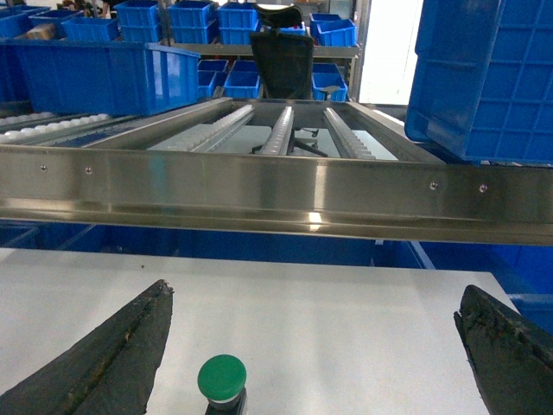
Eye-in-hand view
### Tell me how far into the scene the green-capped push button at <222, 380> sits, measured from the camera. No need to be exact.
27 centimeters.

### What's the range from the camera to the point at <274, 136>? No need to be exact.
72 centimeters.

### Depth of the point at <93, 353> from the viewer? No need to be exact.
7 centimeters.

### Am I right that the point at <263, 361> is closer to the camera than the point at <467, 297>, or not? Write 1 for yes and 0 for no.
0

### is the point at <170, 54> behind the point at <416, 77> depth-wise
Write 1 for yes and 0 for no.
1

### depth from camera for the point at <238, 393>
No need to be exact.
27 centimeters.

